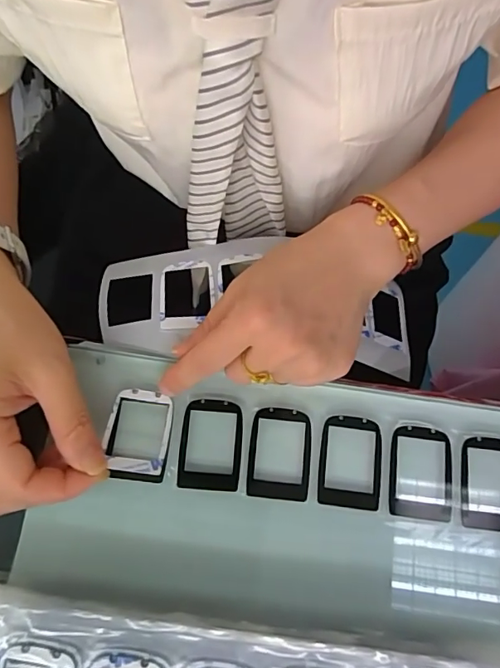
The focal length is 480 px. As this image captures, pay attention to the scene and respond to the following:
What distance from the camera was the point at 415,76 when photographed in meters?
0.230

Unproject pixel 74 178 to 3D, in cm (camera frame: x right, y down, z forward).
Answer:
(-20.1, -17.7, 54.3)

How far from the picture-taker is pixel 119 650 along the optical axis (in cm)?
22.3

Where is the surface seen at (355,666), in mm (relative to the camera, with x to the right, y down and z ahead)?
(47, 148, 222)

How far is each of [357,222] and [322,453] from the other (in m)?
0.137

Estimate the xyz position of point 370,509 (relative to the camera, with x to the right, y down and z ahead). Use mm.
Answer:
(70, 101, 284)

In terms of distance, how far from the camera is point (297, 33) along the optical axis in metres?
0.213

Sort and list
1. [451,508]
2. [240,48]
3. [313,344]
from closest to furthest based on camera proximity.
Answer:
1. [240,48]
2. [313,344]
3. [451,508]

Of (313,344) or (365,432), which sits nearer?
(313,344)

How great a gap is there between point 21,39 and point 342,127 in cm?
17.8

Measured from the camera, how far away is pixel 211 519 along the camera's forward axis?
278 mm

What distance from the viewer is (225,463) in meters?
0.286

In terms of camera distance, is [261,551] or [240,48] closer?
[240,48]

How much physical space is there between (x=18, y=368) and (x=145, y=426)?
84 mm

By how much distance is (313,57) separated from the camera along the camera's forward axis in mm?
220

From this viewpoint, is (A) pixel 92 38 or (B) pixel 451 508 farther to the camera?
(B) pixel 451 508

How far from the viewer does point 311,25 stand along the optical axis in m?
0.210

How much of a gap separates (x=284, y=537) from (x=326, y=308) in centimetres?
13.1

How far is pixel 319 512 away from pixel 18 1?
0.309m

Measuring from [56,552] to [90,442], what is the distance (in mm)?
73

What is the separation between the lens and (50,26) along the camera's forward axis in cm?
23.3

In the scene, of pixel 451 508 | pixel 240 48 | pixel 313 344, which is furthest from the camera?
pixel 451 508

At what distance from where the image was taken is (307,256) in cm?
27.2
